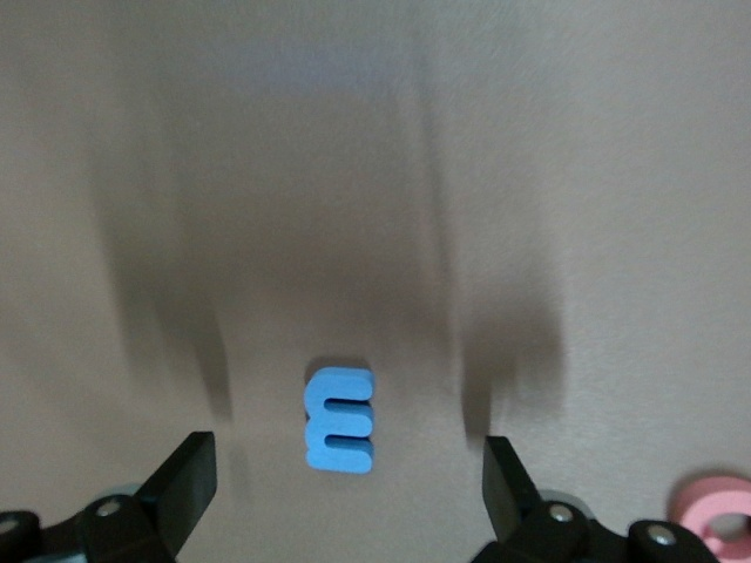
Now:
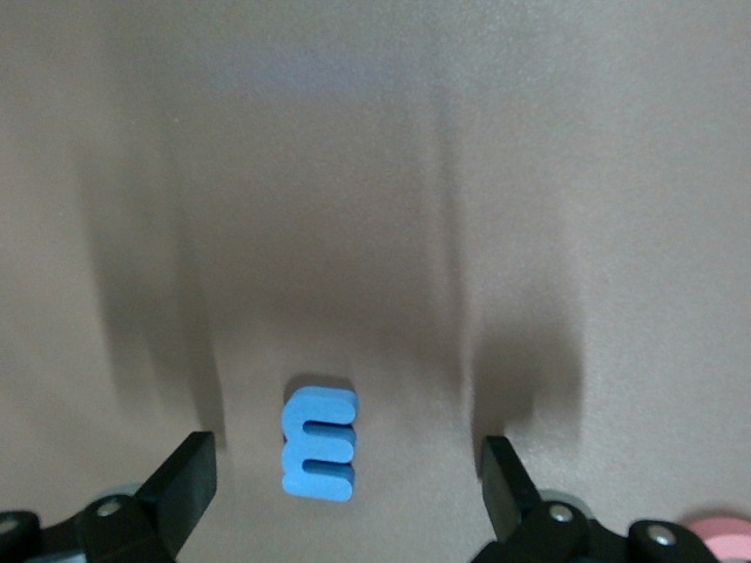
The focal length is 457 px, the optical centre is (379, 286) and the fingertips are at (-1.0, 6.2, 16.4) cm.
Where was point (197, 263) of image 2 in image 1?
[210, 249]
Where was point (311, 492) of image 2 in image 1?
[333, 465]
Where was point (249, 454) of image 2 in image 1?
[274, 432]
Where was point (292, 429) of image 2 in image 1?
[314, 407]
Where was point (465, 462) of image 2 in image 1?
[476, 434]
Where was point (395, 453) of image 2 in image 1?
[410, 426]
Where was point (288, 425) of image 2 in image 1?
[310, 403]
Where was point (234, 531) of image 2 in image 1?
[262, 506]
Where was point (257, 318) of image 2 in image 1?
[278, 305]
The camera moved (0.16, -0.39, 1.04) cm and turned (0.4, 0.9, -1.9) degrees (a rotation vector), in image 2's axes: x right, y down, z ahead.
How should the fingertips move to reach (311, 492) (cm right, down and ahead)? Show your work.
Same point in image 1: (333, 465)
Lens distortion: small
With the camera's turn undone = (333, 465) rotated by (-0.4, -0.9, 1.9) degrees = (320, 467)
Disparity in y = 467 - 492 = -25 px
Pixels from centre = 467 - 286 = 181 px
Depth = (focal length · move down - pixels from centre · move ahead) / disparity = (457 · (-0.39) - 181 · 1.04) / (-25) = (-178.23 - 188.24) / (-25) = -366.47 / (-25) = 14.7 cm
Right of the camera = (x - centre x) · depth / focal length = (311 - 379) · 14.7 / 457 = -2.2 cm
Down from the camera = (y - centre y) · depth / focal length = (492 - 286) · 14.7 / 457 = 6.6 cm
Offset = (right, down, depth) - fingertips = (-2.2, 6.6, 14.7) - (-1.0, 6.2, 16.4) = (-1.2, 0.4, -1.7) cm
Is that point where the fingertips would close? yes
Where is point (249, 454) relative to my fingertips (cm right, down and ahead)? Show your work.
Same point in image 1: (274, 432)
Lens distortion: small
With the camera's turn undone = (274, 432) rotated by (-0.4, -0.9, 1.9) degrees = (261, 432)
Disparity in y = 432 - 454 = -22 px
Pixels from centre = 432 - 286 = 146 px
Depth = (focal length · move down - pixels from centre · move ahead) / disparity = (457 · (-0.39) - 146 · 1.04) / (-22) = (-178.23 - 151.84) / (-22) = -330.07 / (-22) = 15.0 cm
Right of the camera = (x - centre x) · depth / focal length = (249 - 379) · 15.0 / 457 = -4.3 cm
Down from the camera = (y - centre y) · depth / focal length = (454 - 286) · 15.0 / 457 = 5.5 cm
Offset = (right, down, depth) - fingertips = (-4.3, 5.5, 15.0) - (-1.0, 6.2, 16.4) = (-3.3, -0.7, -1.4) cm
Is that point where the fingertips would close? maybe
